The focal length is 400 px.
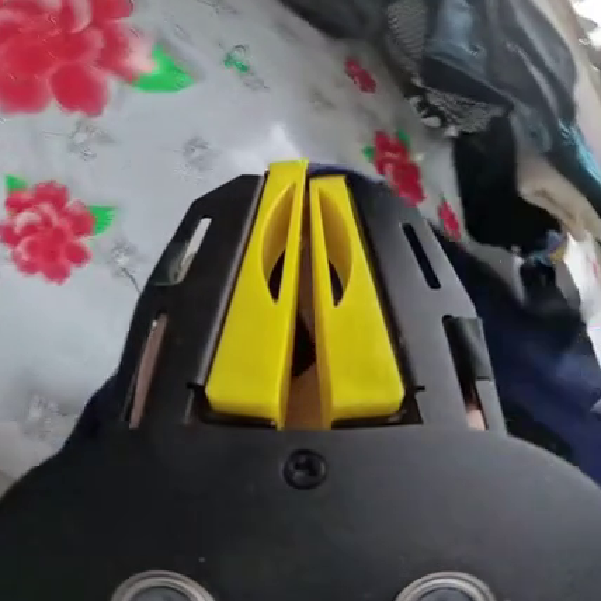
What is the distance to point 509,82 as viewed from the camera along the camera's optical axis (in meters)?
0.450

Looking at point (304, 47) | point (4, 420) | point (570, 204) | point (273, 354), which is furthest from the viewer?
point (570, 204)

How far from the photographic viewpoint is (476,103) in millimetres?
536

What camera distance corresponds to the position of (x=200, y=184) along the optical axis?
332 millimetres

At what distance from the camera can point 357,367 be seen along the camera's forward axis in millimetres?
74

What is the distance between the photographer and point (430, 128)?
673 mm

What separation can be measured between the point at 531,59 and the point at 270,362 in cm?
61.2

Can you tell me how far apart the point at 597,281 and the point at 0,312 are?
87.74 inches

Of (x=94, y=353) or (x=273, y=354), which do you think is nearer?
(x=273, y=354)

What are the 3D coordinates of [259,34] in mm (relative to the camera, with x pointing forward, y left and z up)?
(407, 55, 321)

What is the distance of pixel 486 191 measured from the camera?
0.685 meters

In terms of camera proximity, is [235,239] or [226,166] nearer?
[235,239]

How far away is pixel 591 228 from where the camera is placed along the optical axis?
66.2cm

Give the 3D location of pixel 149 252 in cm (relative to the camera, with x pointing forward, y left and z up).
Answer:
(29.6, 11.7, 3.3)

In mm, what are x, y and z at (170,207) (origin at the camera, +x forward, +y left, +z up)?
(312, 108, 73)

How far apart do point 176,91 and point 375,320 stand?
0.337m

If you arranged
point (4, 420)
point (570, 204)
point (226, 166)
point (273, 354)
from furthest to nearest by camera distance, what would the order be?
point (570, 204)
point (226, 166)
point (4, 420)
point (273, 354)

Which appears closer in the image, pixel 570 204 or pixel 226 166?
pixel 226 166

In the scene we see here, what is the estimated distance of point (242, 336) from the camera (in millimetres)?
77

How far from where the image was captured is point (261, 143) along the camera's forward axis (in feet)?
1.276

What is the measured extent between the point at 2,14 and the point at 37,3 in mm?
36

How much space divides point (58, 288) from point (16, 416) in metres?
0.091

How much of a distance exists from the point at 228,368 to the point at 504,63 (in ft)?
1.877
